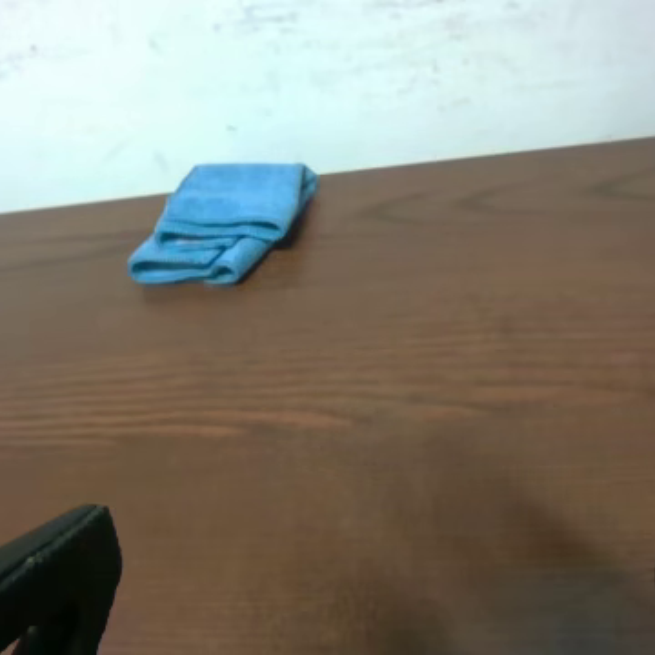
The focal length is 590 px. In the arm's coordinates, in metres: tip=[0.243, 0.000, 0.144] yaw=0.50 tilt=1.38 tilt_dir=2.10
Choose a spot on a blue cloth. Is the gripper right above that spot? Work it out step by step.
Blue cloth: at (235, 206)
Going straight down, the gripper lands: below the picture
Gap right in the picture ≈ -0.137 m
Gap up in the picture ≈ 0.392 m
Picture right, in the arm's axes = (cos(yaw), sin(yaw)) = (cos(0.50), sin(0.50)) = (0.878, 0.479)
Picture up, in the arm's axes = (-sin(yaw), cos(yaw)) = (-0.479, 0.878)
Move = gap right × picture right + gap up × picture up = -0.137 × (0.878, 0.479) + 0.392 × (-0.479, 0.878) = (-0.308, 0.279) m
New position = tip + move = (0.243, 0.000) + (-0.308, 0.279) = (-0.065, 0.279) m
Length of the move = √((-0.308)² + 0.279²) = 0.416 m
Lined up (within 0.02 m)? 0.416 ≥ 0.02, so no
